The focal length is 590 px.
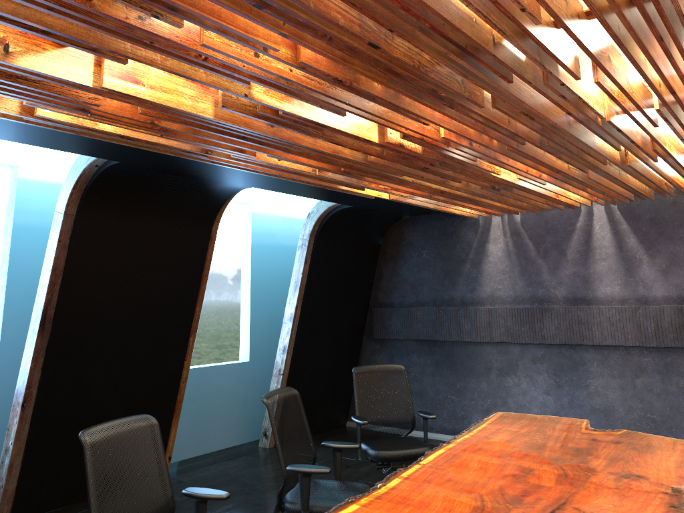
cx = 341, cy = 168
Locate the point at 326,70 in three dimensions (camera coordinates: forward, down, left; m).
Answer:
(2.78, -0.47, 0.07)

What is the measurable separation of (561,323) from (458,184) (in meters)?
2.75

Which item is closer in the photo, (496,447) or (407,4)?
(407,4)

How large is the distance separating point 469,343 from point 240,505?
369cm

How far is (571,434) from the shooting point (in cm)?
451

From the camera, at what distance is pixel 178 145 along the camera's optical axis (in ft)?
13.4

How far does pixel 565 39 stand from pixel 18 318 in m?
5.71

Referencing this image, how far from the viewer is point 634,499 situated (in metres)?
3.04

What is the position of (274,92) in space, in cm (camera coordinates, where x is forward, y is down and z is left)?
(329, -43, 38)

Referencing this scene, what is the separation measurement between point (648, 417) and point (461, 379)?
2.27m

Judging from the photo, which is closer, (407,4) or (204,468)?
(407,4)

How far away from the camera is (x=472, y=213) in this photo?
7513 mm

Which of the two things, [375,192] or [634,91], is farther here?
[375,192]

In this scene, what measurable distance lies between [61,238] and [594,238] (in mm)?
5880

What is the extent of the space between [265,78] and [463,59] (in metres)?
0.95

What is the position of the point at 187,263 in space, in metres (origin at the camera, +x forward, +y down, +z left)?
(6.26, 1.01, 1.65)

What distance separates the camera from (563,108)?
338cm

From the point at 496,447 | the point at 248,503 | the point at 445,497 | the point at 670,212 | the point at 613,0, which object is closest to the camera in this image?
the point at 613,0

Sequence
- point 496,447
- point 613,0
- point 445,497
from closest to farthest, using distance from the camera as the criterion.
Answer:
point 613,0 < point 445,497 < point 496,447

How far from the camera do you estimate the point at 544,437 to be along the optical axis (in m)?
4.44

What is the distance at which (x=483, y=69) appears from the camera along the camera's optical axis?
9.41 feet

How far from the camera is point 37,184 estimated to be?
6228 mm

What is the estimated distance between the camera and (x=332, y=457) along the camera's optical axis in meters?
4.37
